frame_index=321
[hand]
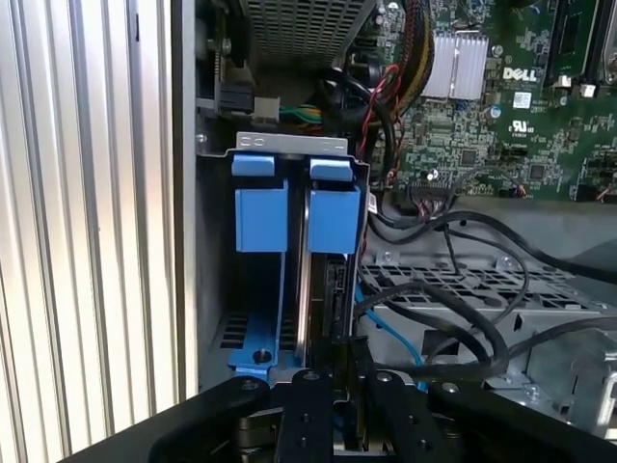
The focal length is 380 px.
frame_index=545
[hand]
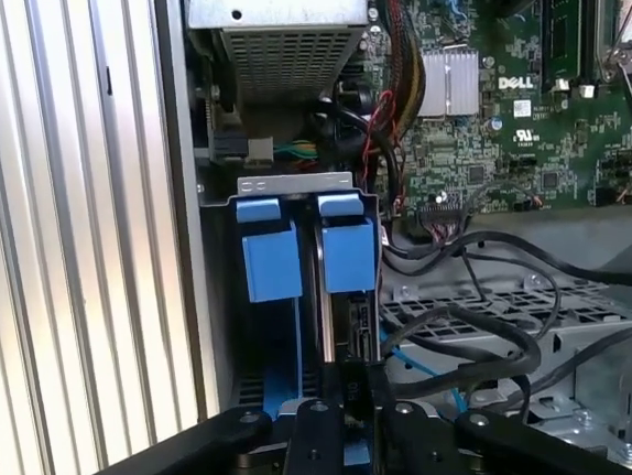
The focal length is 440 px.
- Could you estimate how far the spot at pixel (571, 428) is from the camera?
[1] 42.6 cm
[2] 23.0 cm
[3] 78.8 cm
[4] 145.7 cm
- 2
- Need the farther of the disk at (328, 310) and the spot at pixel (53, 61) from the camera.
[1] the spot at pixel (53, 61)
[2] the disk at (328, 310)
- 1
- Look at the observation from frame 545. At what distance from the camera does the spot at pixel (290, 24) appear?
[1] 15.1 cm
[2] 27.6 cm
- 1
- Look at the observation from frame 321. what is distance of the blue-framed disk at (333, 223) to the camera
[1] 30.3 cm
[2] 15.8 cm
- 2
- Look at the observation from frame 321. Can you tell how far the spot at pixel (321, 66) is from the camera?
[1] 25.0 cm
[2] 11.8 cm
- 1
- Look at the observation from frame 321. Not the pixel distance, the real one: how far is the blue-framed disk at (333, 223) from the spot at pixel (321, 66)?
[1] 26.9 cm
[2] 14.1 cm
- 2
